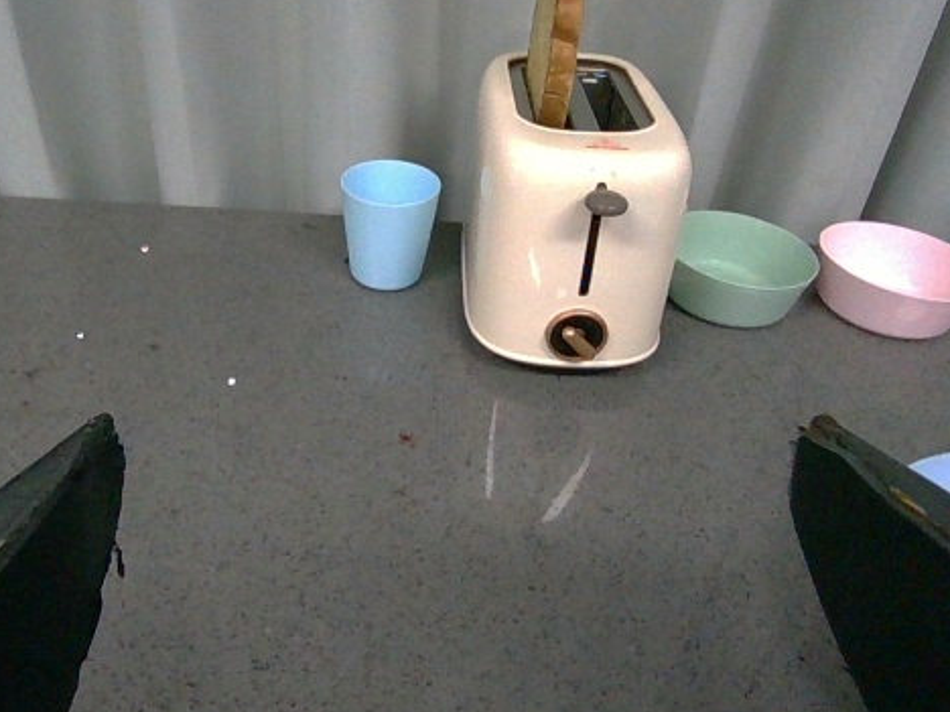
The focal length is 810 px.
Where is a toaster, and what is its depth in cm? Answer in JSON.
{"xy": [577, 203], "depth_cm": 48.3}
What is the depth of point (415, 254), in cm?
63.2
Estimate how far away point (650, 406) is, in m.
0.533
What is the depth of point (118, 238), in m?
0.704
